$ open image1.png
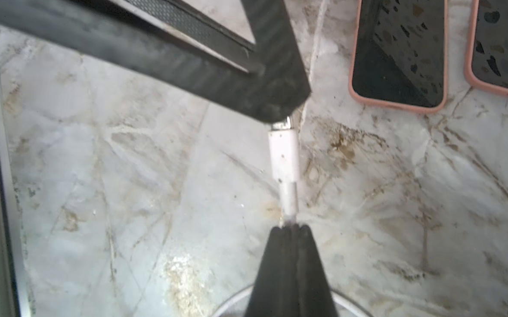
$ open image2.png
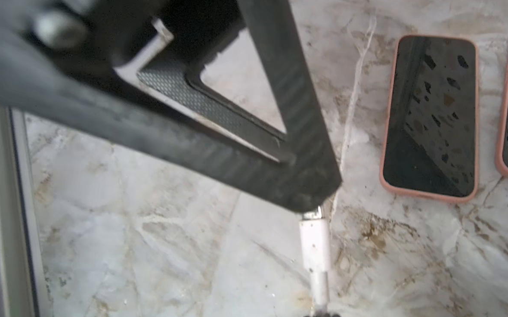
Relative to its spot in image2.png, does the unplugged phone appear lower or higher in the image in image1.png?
higher
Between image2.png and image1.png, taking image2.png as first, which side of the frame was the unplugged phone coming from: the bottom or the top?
the bottom
